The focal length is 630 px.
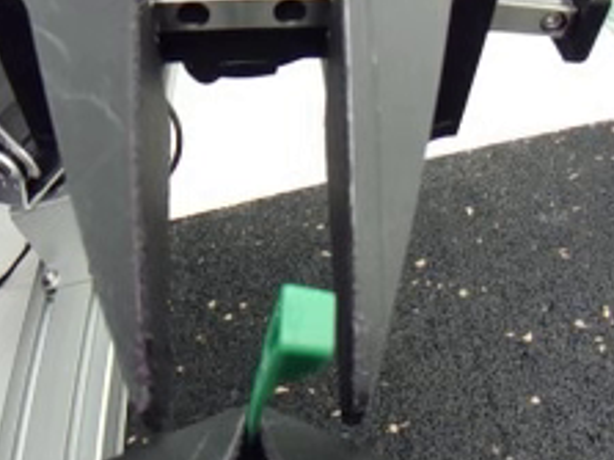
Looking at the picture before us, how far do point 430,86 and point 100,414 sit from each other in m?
0.308

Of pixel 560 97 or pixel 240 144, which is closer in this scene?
pixel 560 97

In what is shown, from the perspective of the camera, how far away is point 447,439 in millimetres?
303

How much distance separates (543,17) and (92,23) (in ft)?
0.313

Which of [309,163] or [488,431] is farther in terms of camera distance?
[309,163]

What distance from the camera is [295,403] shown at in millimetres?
340

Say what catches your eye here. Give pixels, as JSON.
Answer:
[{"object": "tie", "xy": [290, 340]}]

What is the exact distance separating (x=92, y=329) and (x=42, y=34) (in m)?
0.326

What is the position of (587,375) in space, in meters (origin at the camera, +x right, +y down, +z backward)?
(0.152, 0.076, -0.306)

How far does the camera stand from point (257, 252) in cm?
42.9

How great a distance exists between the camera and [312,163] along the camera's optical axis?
0.496 meters

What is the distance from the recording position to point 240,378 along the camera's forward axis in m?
0.360

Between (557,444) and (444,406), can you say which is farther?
(444,406)

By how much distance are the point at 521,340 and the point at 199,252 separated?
0.230 meters

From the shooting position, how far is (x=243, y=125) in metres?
0.561

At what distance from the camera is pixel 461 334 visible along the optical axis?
34.5cm

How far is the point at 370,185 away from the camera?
0.087 metres

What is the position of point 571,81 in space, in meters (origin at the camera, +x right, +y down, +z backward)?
(0.229, -0.129, -0.497)
